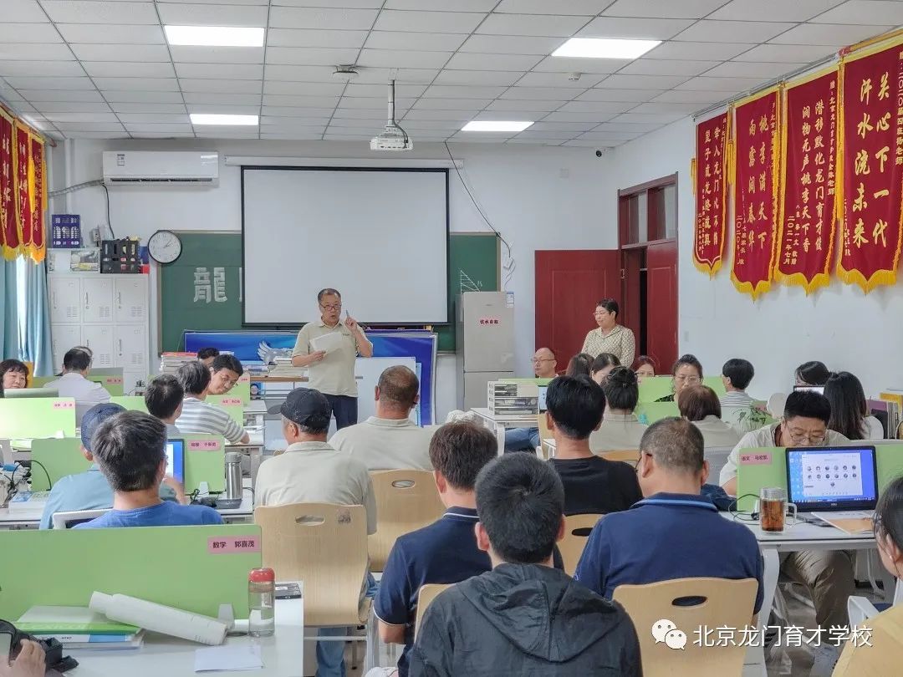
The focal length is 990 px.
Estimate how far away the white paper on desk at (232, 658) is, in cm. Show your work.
Edge pixels: (194, 658), (261, 656)
Physical size ≈ 15.1 cm
Size in the image = √((261 − 194)² + (658 − 656)²) = 67 px
Distance from the camera = focal length × physical size ÷ size in the image = 990 × 15.1 ÷ 67 = 223.1 cm
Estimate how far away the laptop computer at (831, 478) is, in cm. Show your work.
Edge pixels: (786, 478), (877, 478)
Physical size ≈ 36.8 cm
Size in the image = 877 − 786 = 91 px
Distance from the camera = focal length × physical size ÷ size in the image = 990 × 36.8 ÷ 91 = 400.4 cm
